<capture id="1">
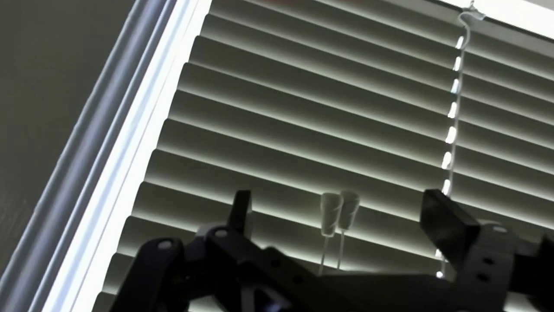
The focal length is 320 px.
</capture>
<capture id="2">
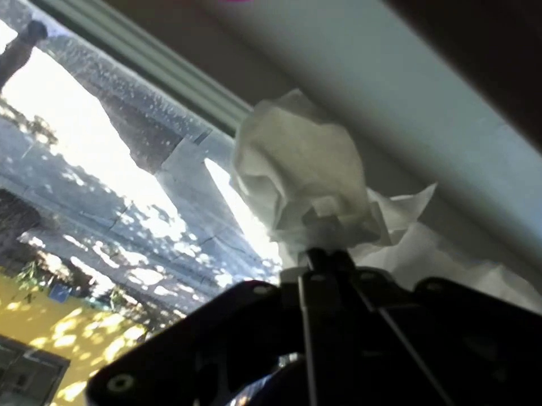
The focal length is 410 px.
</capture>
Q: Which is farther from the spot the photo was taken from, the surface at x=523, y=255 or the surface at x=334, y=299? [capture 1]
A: The surface at x=523, y=255.
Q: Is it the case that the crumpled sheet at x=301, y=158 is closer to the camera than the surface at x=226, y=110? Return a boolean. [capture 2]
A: True
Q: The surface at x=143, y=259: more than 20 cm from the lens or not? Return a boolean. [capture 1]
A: False
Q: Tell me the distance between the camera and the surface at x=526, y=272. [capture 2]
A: Around 41.8 cm.
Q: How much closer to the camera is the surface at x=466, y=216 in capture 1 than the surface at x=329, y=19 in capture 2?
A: 13.3 cm.
